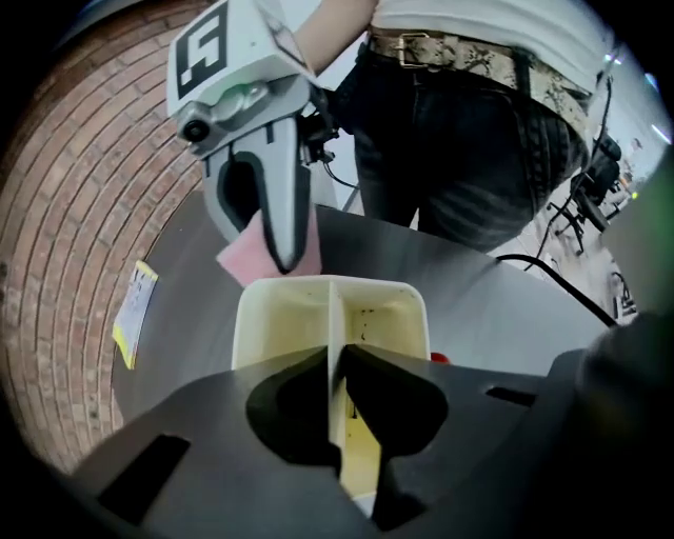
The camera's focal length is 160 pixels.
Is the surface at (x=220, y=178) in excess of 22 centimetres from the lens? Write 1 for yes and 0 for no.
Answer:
0
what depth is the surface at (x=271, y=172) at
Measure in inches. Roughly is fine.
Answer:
Roughly 3 inches.
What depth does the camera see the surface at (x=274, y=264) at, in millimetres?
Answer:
Roughly 104 millimetres.
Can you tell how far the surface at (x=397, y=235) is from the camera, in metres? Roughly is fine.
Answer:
0.20 metres, roughly.
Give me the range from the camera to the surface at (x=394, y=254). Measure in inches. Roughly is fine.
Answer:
The surface at (x=394, y=254) sits about 8 inches away.
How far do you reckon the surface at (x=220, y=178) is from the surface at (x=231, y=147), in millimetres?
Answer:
They're about 23 millimetres apart.
